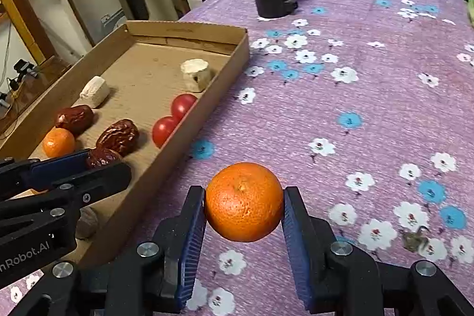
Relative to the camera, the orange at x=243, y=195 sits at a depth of 10.6 centimetres.
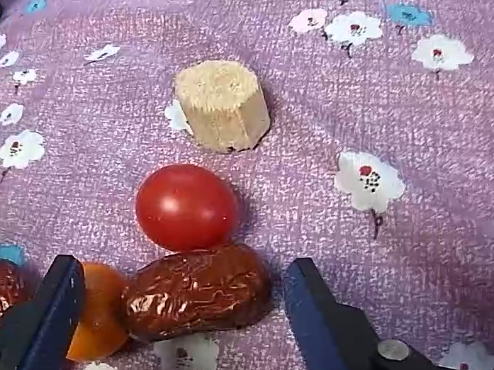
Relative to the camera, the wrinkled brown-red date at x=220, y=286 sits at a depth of 11.5 centimetres.
